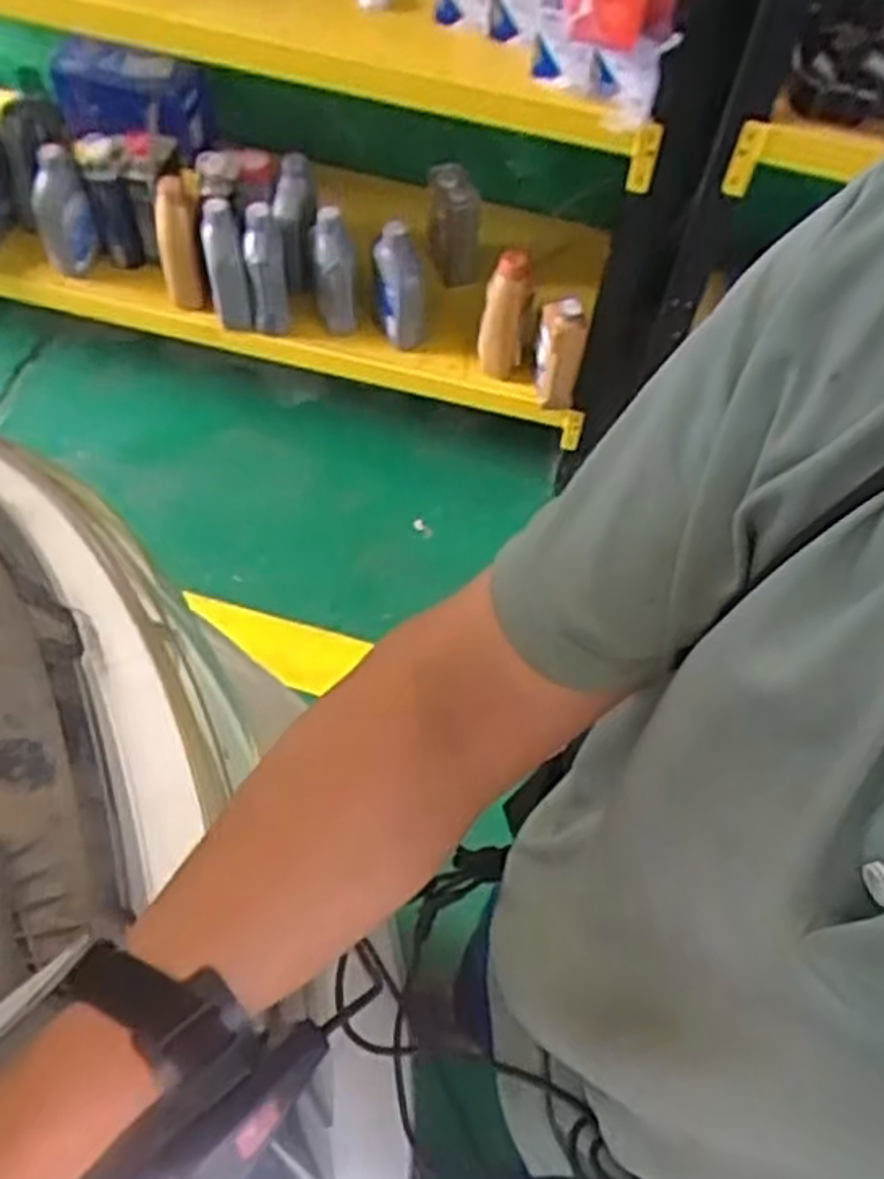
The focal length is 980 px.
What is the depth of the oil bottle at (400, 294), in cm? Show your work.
Endpoints: (393, 221), (406, 351)
Real span ≈ 22.8 cm
Span in pixels = sqrt((406 - 393)^2 + (351 - 221)^2) = 131 px
Distance from the camera = focal length * real span / span in pixels = 980 * 22.8 / 131 = 170.6 cm
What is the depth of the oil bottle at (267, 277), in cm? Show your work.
Endpoints: (258, 201), (274, 335)
Real span ≈ 24.0 cm
Span in pixels = sqrt((274 - 258)^2 + (335 - 201)^2) = 135 px
Distance from the camera = focal length * real span / span in pixels = 980 * 24.0 / 135 = 174.2 cm
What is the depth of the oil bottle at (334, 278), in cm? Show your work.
Endpoints: (329, 205), (340, 335)
Real span ≈ 23.8 cm
Span in pixels = sqrt((340 - 329)^2 + (335 - 205)^2) = 130 px
Distance from the camera = focal length * real span / span in pixels = 980 * 23.8 / 130 = 179.4 cm
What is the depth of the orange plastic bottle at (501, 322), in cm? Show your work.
Endpoints: (515, 249), (494, 378)
Real span ≈ 22.2 cm
Span in pixels = sqrt((515 - 494)^2 + (378 - 249)^2) = 131 px
Distance from the camera = focal length * real span / span in pixels = 980 * 22.2 / 131 = 166.1 cm
